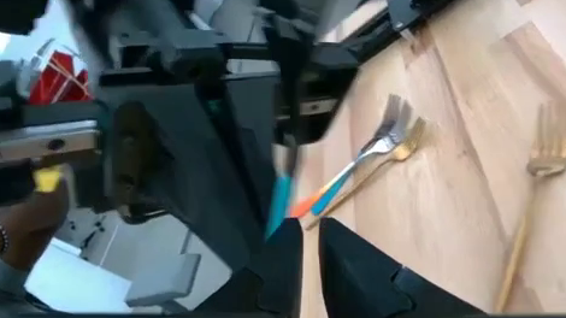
(1) Is the gold fork near x=552, y=145 at a distance of more than 20 cm from the gripper's fingertips, in a straight line? Yes or no?
Solution: Yes
(2) To end up at the gold fork near x=552, y=145, does the blue handle near x=282, y=190 have to move farther from the camera or closer to it?
Solution: Farther
(3) In the photo, is the blue handle near x=282, y=190 further right or further left than the gold fork near x=552, y=145?
Solution: Left
